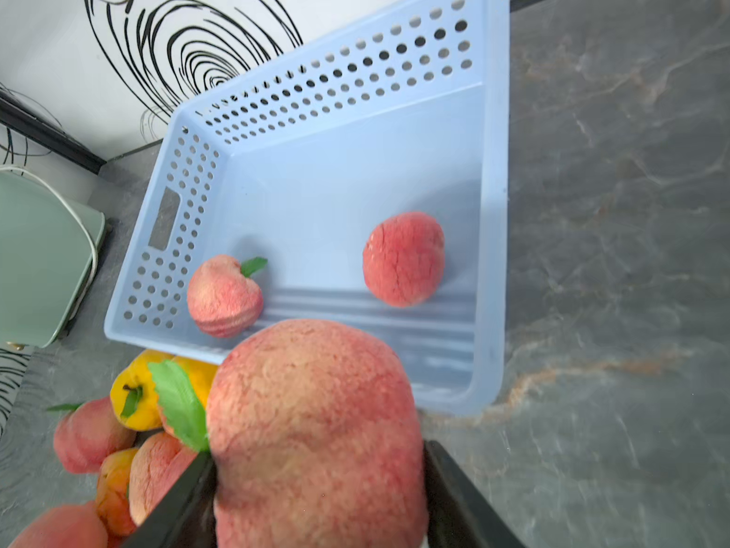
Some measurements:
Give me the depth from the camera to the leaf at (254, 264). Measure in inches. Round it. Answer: 12 in
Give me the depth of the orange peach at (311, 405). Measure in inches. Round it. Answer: 3 in
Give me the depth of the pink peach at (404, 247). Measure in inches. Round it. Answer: 8 in
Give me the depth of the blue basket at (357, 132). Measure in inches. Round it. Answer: 12 in
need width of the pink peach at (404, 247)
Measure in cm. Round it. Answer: 5 cm
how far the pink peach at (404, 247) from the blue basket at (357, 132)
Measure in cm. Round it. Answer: 17 cm
